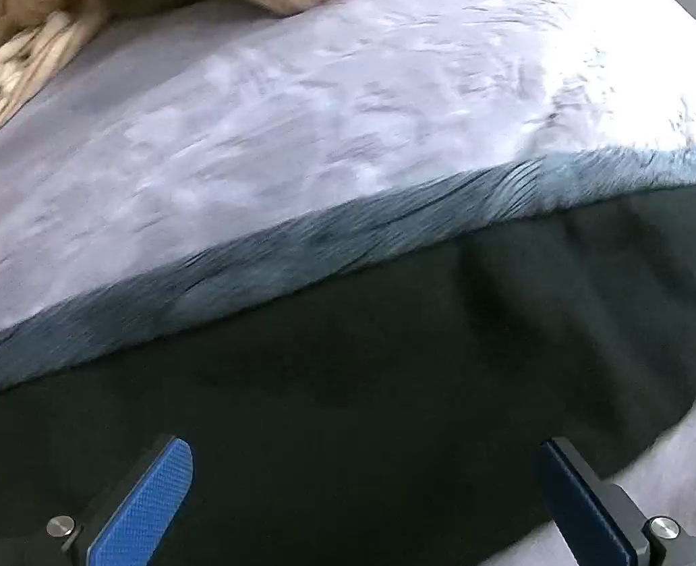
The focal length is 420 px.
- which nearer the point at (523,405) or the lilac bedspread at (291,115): The point at (523,405)
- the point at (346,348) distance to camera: 0.183 m
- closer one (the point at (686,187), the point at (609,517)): The point at (609,517)
